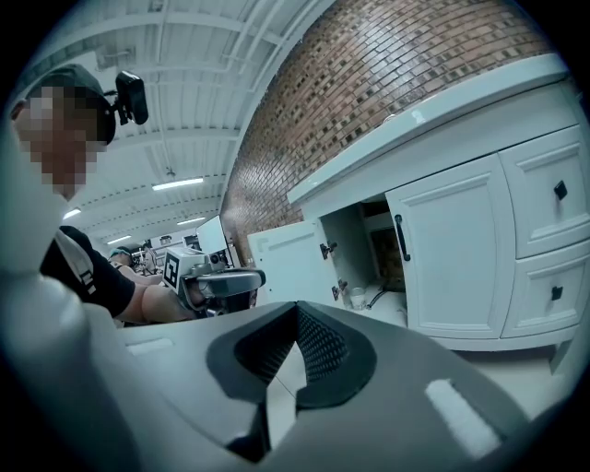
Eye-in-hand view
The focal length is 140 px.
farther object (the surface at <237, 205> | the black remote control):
Not visible.
